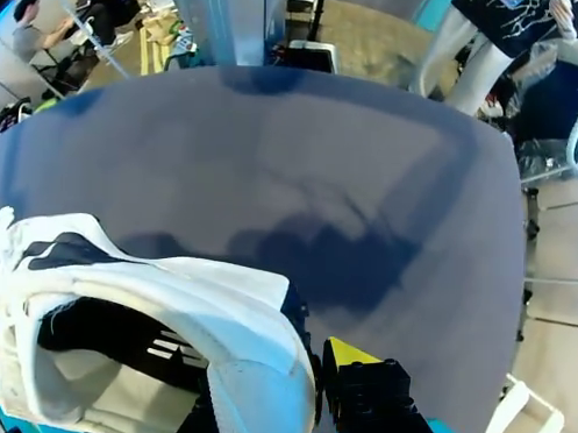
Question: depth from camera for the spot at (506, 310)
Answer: around 34 centimetres

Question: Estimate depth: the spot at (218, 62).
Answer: around 69 centimetres

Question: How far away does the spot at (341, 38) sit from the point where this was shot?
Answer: around 136 centimetres

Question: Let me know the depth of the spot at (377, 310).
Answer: around 33 centimetres

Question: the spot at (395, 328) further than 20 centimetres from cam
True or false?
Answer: true

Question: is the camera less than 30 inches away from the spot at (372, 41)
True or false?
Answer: false

